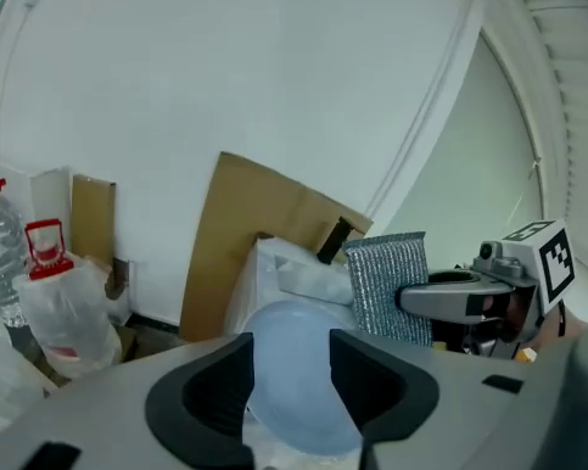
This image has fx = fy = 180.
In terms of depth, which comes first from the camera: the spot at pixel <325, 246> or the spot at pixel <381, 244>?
The spot at pixel <381, 244>.
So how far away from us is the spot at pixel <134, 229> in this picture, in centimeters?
56.3 cm.
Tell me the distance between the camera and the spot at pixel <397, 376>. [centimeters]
4.2 cm.
